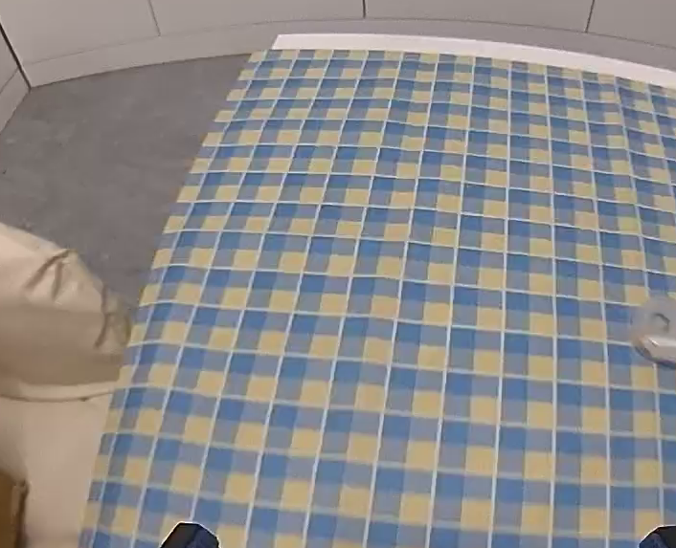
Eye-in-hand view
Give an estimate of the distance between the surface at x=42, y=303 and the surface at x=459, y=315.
0.239 meters.
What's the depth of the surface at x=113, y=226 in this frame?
1.011 meters.
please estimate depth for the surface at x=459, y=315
0.316 meters.
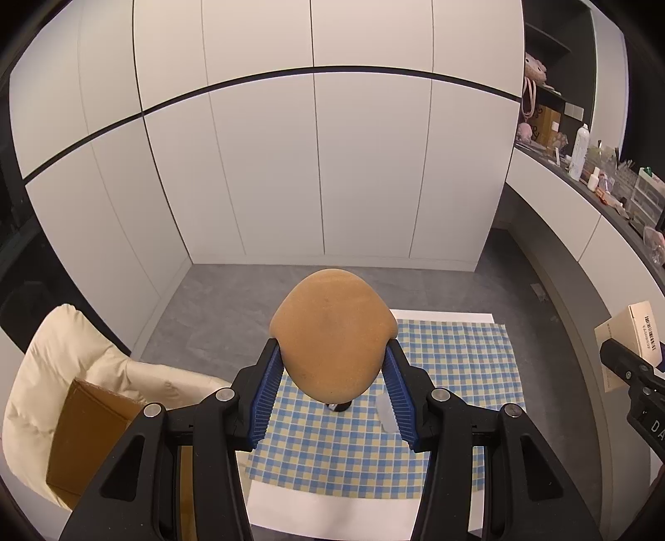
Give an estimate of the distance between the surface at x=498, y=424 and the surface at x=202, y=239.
1.575 meters.
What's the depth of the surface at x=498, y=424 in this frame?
0.059 meters.
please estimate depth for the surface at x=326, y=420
0.444 meters.
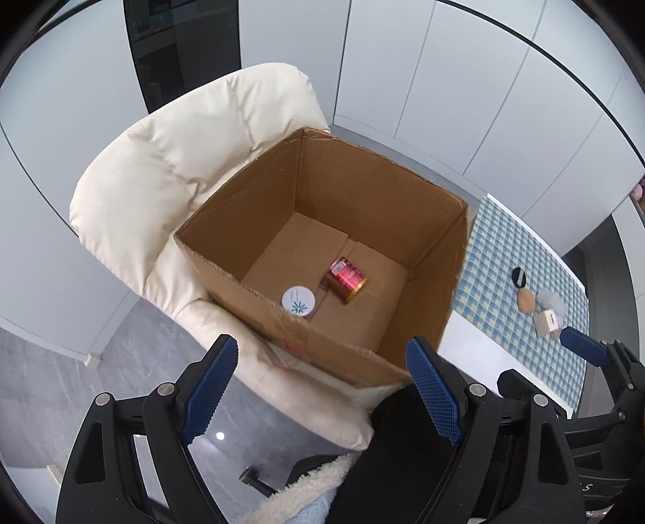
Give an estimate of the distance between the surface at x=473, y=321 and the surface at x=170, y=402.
0.493 meters.
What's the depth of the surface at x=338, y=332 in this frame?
0.418 meters.
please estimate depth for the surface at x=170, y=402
0.060 meters.
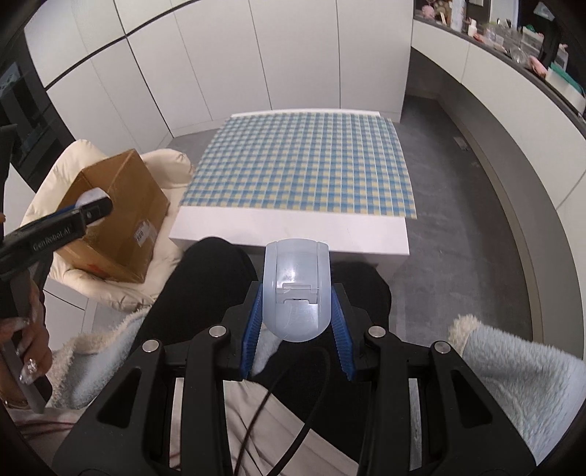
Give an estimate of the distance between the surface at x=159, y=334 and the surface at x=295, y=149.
0.539 meters.
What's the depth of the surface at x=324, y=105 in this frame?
1.323 meters.
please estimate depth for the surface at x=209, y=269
0.340 meters.
